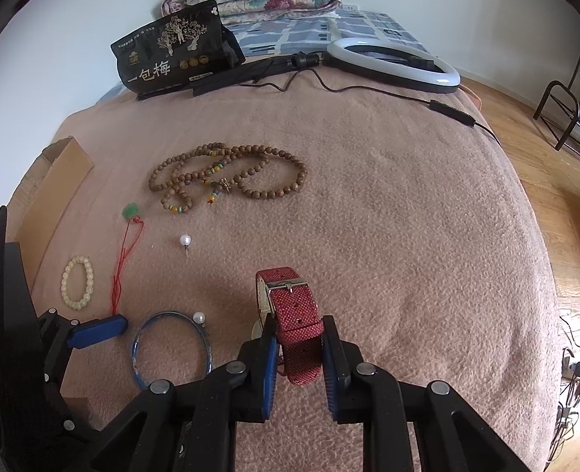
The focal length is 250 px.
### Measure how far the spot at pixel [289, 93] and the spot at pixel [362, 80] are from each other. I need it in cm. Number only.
11.6

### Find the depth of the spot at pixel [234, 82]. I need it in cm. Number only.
33.0

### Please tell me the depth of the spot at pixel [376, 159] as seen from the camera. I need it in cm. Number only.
21.6

